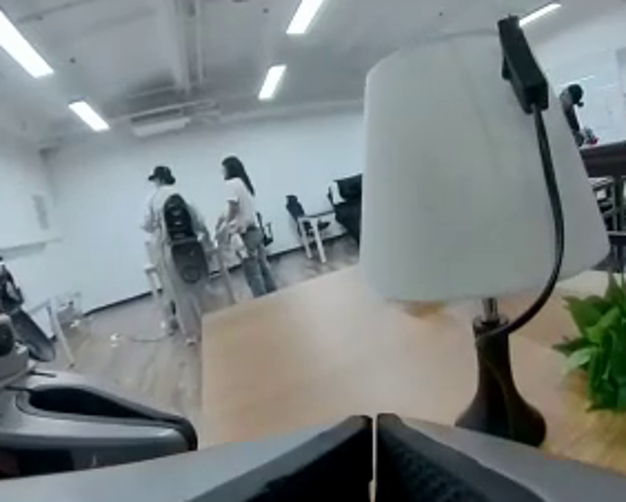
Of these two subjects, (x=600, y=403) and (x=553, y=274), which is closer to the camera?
(x=553, y=274)

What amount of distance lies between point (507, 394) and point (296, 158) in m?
6.307

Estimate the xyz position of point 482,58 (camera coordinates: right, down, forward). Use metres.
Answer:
(0.104, -0.124, 0.179)

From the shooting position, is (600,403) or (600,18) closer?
(600,403)

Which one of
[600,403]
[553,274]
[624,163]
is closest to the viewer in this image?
[553,274]

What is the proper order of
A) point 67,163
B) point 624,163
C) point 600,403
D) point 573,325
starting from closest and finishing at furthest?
point 600,403
point 573,325
point 624,163
point 67,163

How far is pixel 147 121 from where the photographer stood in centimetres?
568.7

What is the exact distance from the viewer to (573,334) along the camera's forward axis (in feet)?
1.382

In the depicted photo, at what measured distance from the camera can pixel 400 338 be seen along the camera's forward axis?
1.985 feet

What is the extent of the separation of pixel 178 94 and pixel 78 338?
14.057ft

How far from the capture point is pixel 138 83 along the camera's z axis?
497.9 cm

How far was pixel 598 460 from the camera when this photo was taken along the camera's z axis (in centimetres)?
21.8

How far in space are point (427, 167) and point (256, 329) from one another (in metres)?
0.724

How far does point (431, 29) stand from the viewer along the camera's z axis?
4.771 meters

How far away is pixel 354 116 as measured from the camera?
6.314 meters

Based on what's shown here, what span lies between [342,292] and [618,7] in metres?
6.449

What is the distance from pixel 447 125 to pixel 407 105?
3.6cm

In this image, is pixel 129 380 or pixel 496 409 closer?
pixel 496 409

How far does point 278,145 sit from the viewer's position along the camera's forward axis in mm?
6213

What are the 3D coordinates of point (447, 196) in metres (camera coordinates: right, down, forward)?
(0.081, -0.034, 0.193)

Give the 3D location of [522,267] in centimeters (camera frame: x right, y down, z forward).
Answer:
(11.9, 1.0, 16.9)

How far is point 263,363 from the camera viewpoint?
0.660m

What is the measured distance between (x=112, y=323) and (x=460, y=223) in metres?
5.868
